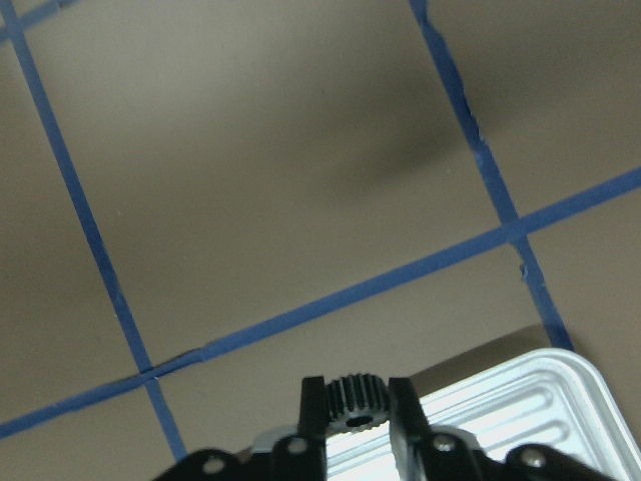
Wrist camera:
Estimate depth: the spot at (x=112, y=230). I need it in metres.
Maybe 0.298 metres.
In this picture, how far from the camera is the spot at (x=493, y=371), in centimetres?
Somewhere near 24.7 centimetres.
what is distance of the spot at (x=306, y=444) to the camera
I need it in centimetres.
It's roughly 11.4 centimetres from the lens.
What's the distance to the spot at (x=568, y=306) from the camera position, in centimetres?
Its depth is about 25.0 centimetres.
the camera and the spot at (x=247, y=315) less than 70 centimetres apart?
Yes
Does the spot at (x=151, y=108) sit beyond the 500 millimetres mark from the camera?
No
